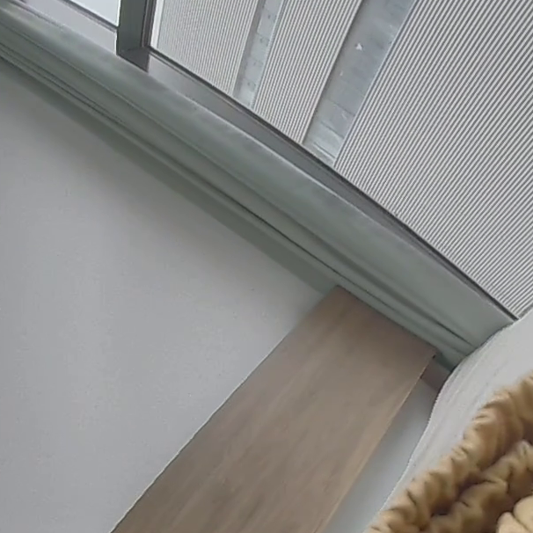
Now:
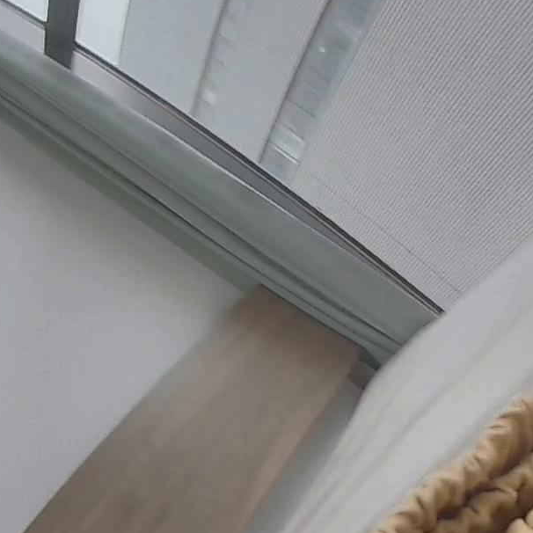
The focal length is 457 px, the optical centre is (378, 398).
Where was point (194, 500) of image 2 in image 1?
[286, 490]
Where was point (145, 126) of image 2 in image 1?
[229, 131]
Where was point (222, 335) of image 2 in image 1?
[307, 334]
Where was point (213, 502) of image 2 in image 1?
[303, 492]
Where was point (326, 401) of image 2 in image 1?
[405, 399]
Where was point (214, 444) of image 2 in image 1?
[303, 437]
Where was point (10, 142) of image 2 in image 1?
[85, 143]
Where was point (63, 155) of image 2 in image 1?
[140, 157]
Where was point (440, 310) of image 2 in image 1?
[512, 316]
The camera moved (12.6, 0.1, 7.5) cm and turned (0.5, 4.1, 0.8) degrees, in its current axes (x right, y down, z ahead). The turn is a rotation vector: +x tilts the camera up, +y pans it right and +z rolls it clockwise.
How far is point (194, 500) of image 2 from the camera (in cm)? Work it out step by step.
In image 1: (286, 490)
Lens distortion: too large to triangulate
Depth ≈ 100.0 cm
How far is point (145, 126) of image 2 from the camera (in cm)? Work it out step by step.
In image 1: (229, 131)
Lens distortion: too large to triangulate
Depth ≈ 109.3 cm
